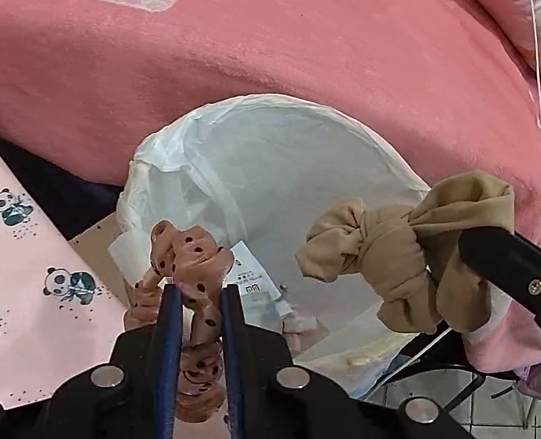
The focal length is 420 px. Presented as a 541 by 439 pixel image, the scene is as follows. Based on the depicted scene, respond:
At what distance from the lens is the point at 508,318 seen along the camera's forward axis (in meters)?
0.502

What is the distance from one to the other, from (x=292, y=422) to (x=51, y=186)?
57.4cm

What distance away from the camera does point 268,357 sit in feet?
0.299

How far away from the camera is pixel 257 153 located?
0.411 m

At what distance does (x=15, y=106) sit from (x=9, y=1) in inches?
5.79

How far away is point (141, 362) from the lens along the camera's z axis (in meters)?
0.084

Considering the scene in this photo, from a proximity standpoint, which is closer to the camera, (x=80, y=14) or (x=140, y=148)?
(x=140, y=148)

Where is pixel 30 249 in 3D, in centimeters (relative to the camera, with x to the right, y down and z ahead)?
(-16.1, 2.3, 25.0)

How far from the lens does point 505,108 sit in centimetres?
43.1

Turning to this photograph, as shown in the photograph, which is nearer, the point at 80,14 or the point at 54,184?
the point at 80,14

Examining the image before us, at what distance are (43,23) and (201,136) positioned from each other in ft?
0.716

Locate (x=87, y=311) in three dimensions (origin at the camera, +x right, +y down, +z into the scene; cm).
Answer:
(-11.2, 5.9, 23.8)

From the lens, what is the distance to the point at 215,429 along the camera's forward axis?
21.9 centimetres

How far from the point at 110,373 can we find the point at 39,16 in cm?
42.0

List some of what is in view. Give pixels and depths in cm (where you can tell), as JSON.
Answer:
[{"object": "pink pillow", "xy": [528, 5]}, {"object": "pink blanket", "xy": [195, 32], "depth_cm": 36.5}, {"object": "pink dotted scrunchie", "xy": [189, 262], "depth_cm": 12.9}]

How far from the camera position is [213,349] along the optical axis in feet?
0.401

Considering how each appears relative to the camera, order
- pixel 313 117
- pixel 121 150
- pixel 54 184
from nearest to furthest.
pixel 313 117
pixel 121 150
pixel 54 184

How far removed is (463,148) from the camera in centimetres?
38.1
